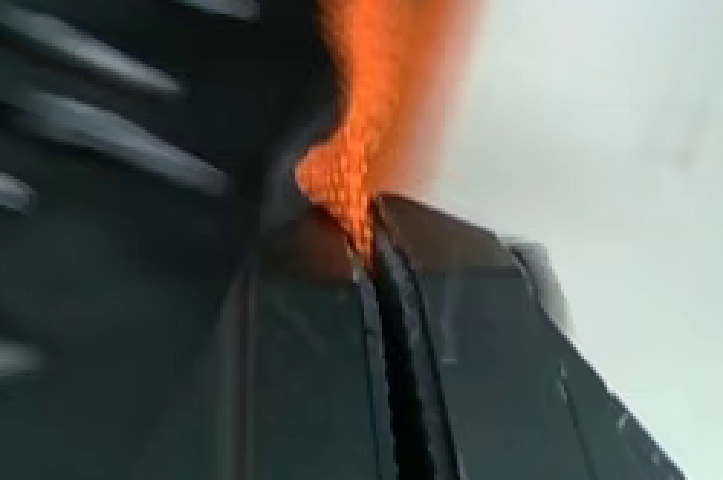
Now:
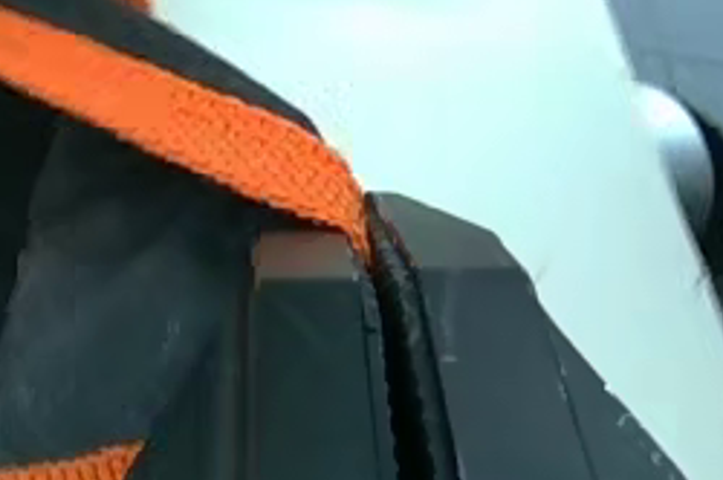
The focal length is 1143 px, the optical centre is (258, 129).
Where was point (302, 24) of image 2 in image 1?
out of view
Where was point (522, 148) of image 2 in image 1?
out of view
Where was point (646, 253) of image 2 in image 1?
out of view
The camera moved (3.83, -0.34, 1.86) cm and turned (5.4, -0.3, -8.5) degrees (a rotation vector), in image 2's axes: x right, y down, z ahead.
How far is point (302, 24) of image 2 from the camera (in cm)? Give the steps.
Match in image 1: out of view, so can't triangulate
Estimated depth ≈ 20.9 cm
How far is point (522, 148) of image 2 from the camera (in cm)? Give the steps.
Match in image 1: out of view, so can't triangulate
Estimated depth ≈ 20.2 cm
